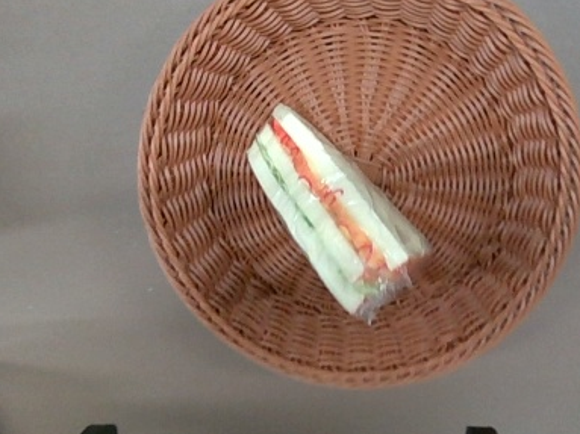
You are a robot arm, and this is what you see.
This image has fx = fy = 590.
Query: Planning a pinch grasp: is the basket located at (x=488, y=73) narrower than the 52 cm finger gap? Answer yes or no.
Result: yes
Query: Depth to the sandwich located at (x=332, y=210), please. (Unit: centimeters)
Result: 34.7 cm
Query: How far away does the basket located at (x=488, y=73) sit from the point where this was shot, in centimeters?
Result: 39.3 cm
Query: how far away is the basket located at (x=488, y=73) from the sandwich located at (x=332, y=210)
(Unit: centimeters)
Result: 14.8 cm
